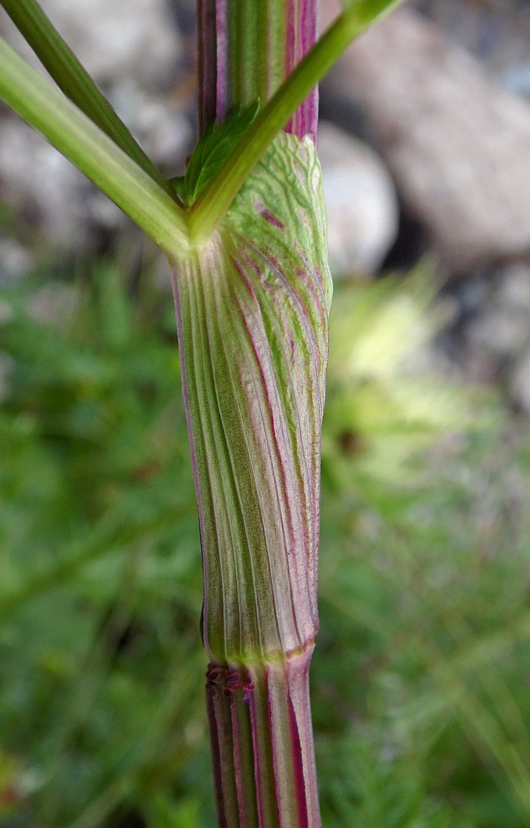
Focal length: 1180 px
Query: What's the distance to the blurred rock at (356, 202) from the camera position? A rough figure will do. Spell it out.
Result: Eighty centimetres.
